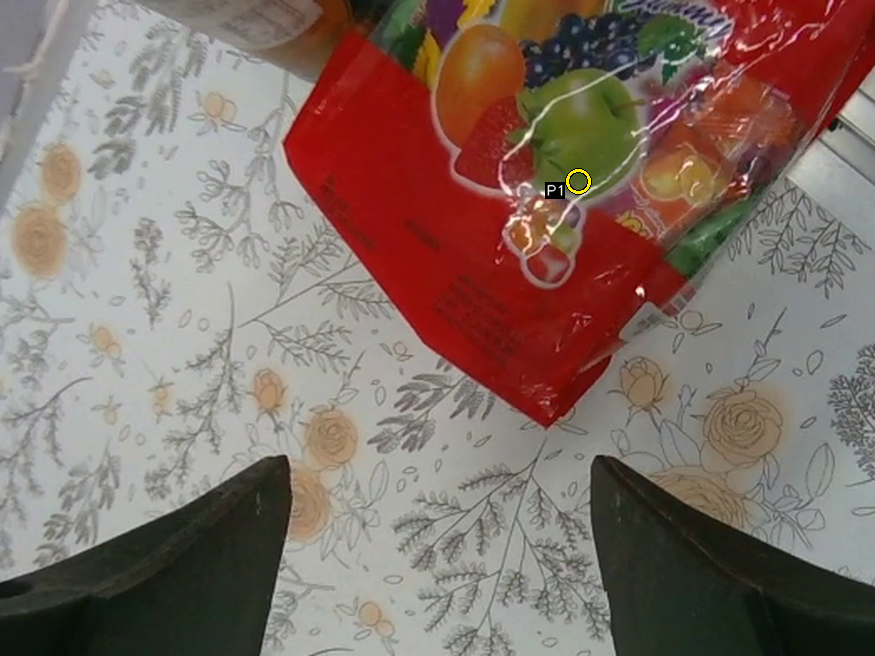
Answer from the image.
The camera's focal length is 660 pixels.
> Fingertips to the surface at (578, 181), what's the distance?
9.6 centimeters
